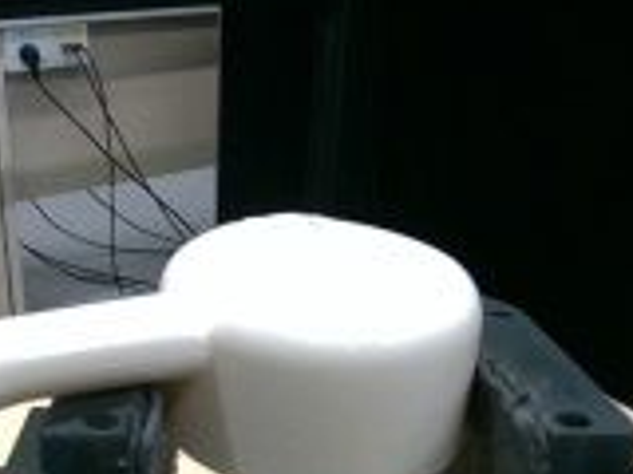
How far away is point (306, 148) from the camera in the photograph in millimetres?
1523

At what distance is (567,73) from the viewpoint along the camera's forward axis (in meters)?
1.24

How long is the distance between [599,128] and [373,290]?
1201 millimetres

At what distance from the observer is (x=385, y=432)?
8.4 cm

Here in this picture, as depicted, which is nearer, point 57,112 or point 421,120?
point 421,120

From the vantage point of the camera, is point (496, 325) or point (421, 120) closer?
point (496, 325)

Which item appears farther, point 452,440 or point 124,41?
point 124,41

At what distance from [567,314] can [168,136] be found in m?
0.90

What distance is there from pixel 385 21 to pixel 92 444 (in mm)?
1429

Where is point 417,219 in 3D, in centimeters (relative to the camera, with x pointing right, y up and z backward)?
(16.9, 2.8, -150.6)

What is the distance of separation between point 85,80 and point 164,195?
0.34 m

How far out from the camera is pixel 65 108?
1644 mm

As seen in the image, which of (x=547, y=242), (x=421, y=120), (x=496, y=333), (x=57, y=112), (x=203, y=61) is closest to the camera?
(x=496, y=333)

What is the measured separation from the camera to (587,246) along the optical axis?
4.172 ft

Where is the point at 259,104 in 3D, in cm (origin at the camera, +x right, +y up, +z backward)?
(-10.1, 22.3, -147.6)

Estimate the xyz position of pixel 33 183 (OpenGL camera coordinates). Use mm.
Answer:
(-564, 107, -1673)

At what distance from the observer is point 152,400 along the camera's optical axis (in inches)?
3.25

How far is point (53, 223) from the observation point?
6.610 ft

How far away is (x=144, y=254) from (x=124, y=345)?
208.4 centimetres

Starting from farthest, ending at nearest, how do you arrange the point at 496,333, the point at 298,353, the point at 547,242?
1. the point at 547,242
2. the point at 496,333
3. the point at 298,353

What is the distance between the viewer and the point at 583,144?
1.24 meters

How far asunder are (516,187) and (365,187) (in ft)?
0.97

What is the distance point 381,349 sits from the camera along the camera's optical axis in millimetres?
82
